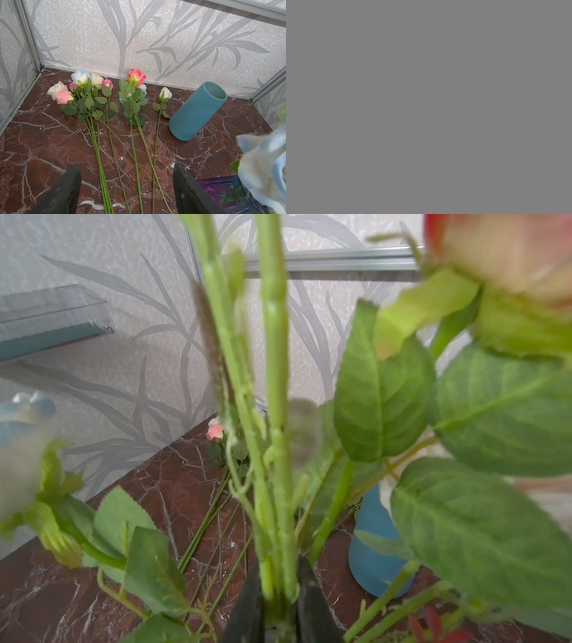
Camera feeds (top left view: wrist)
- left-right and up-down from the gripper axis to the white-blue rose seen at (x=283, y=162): right 10 cm / up 1 cm
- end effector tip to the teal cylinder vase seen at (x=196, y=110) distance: 39 cm
